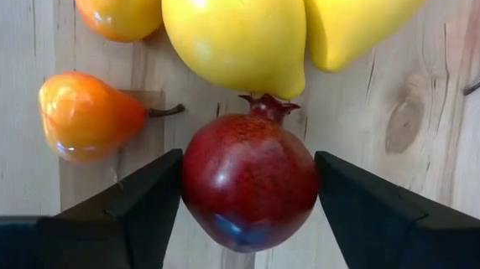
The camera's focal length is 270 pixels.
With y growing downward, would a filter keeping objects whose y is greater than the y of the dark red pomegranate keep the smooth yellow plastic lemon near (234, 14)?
no
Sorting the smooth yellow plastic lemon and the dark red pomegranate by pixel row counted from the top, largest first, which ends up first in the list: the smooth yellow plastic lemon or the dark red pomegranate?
the dark red pomegranate
